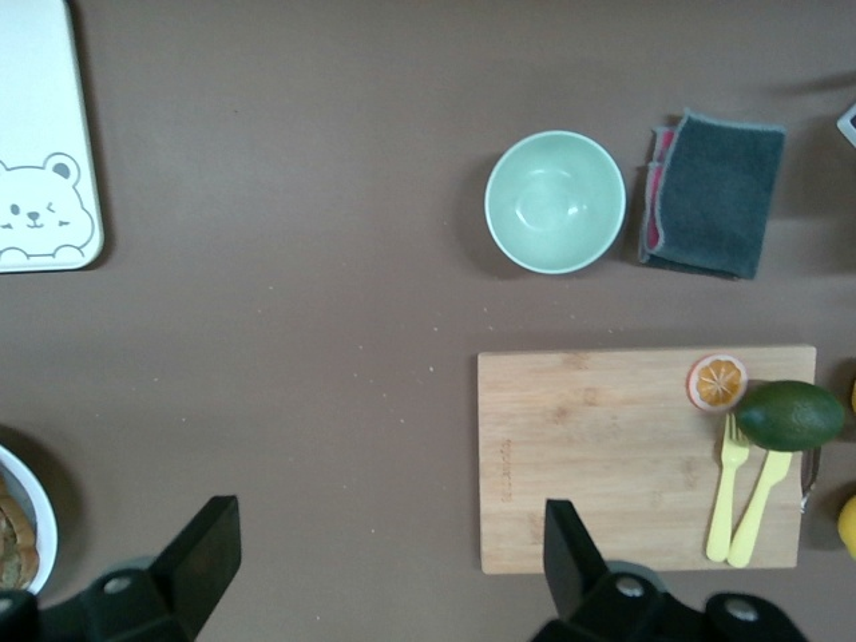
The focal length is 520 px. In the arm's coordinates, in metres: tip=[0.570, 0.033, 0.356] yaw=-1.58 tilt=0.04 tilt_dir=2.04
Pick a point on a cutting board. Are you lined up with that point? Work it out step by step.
Cutting board: pixel (602, 431)
Going straight down, the gripper lands at: (429, 334)
Error right in the image ≈ 0.172 m
Error up in the image ≈ -0.097 m
Image right, in the arm's axes = (cos(yaw), sin(yaw)) = (cos(-1.58), sin(-1.58)) = (-0.009, -1.000)
Image up, in the arm's axes = (-sin(yaw), cos(yaw)) = (1.000, -0.009)
Move = error right × image right + error up × image up = 0.172 × (-0.009, -1.000) + (-0.097) × (1.000, -0.009) = (-0.099, -0.171) m
Goal = tip + move = (0.570, 0.033) + (-0.099, -0.171) = (0.471, -0.138) m
Length of the move = √((-0.099)² + (-0.171)²) = 0.198 m
Lined up (within 0.02 m)? 0.198 ≥ 0.02, so no
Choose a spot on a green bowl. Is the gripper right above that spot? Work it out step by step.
Green bowl: pixel (554, 197)
Going straight down, the gripper lands at: (429, 334)
Error right in the image ≈ 0.118 m
Error up in the image ≈ 0.131 m
Image right, in the arm's axes = (cos(yaw), sin(yaw)) = (cos(-1.58), sin(-1.58)) = (-0.009, -1.000)
Image up, in the arm's axes = (-sin(yaw), cos(yaw)) = (1.000, -0.009)
Move = error right × image right + error up × image up = 0.118 × (-0.009, -1.000) + 0.131 × (1.000, -0.009) = (0.130, -0.119) m
Goal = tip + move = (0.570, 0.033) + (0.130, -0.119) = (0.700, -0.086) m
Length of the move = √(0.130² + (-0.119)²) = 0.176 m
Lined up (within 0.02 m)? 0.176 ≥ 0.02, so no
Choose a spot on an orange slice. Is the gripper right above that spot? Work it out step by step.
Orange slice: pixel (717, 380)
Going straight down, the gripper lands at: (429, 334)
Error right in the image ≈ 0.280 m
Error up in the image ≈ -0.045 m
Image right, in the arm's axes = (cos(yaw), sin(yaw)) = (cos(-1.58), sin(-1.58)) = (-0.009, -1.000)
Image up, in the arm's axes = (-sin(yaw), cos(yaw)) = (1.000, -0.009)
Move = error right × image right + error up × image up = 0.280 × (-0.009, -1.000) + (-0.045) × (1.000, -0.009) = (-0.048, -0.280) m
Goal = tip + move = (0.570, 0.033) + (-0.048, -0.280) = (0.522, -0.247) m
Length of the move = √((-0.048)² + (-0.280)²) = 0.284 m
Lined up (within 0.02 m)? 0.284 ≥ 0.02, so no
